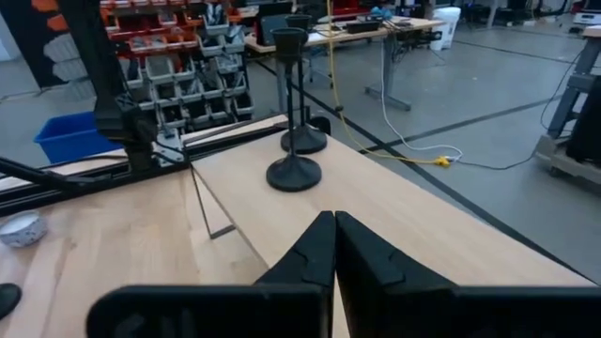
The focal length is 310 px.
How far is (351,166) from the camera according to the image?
390 mm

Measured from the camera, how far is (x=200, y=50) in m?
2.087

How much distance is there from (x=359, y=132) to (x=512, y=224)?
137.9 centimetres

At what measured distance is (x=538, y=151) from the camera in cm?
208.3

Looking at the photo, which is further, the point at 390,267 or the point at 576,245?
the point at 576,245

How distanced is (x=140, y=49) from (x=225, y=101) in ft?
2.122

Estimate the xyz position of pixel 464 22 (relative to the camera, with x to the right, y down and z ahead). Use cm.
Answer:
(344.7, -315.7, 637.4)

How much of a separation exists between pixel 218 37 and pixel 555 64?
4.438 m

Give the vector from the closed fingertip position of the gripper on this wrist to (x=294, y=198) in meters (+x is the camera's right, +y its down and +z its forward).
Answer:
(-0.019, 0.013, 0.234)

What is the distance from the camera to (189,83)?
7.045 feet

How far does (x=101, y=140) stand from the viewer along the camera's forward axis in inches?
79.62

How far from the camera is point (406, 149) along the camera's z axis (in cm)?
239.9

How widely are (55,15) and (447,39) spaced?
498.7 cm

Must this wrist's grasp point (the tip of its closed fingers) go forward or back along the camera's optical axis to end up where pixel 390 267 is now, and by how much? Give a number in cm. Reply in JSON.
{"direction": "back", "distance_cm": 4.4}

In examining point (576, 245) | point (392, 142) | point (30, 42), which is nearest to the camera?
point (576, 245)

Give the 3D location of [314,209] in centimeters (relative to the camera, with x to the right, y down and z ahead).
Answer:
(1.3, 4.2, 32.4)

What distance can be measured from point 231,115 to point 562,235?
2206mm

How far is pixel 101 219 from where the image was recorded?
553 millimetres

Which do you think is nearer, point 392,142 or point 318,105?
point 392,142

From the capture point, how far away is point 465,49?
4939mm

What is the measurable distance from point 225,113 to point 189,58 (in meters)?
0.455

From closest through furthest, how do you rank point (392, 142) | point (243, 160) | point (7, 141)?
point (243, 160)
point (392, 142)
point (7, 141)

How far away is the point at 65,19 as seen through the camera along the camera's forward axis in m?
0.497

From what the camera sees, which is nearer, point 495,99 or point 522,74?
point 495,99

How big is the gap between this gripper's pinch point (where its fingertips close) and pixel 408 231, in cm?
20.7

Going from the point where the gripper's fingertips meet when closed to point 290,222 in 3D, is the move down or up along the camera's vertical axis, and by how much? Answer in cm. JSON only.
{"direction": "down", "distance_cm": 3.4}

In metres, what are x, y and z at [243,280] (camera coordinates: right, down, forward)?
(-0.082, 0.155, 0.428)
